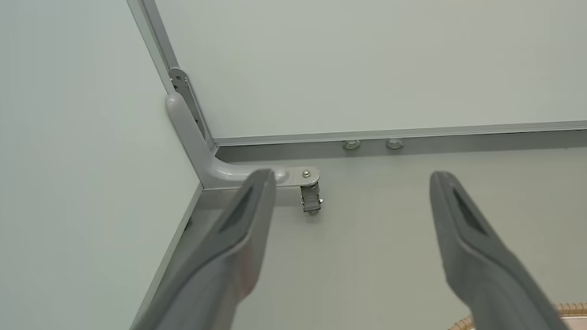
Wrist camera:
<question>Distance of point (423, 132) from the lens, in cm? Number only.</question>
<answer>78.3</answer>
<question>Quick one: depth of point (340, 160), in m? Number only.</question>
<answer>0.884</answer>
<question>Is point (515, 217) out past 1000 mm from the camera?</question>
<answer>no</answer>
